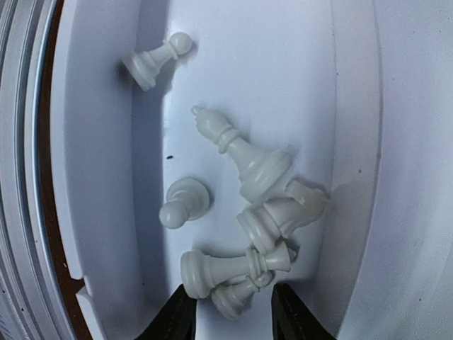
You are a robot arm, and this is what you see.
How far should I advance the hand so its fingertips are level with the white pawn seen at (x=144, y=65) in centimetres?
1.4 centimetres

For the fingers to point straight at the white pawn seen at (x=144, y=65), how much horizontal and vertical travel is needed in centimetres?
Left 2.9 centimetres; up 8.9 centimetres

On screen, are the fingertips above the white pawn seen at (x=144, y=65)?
No

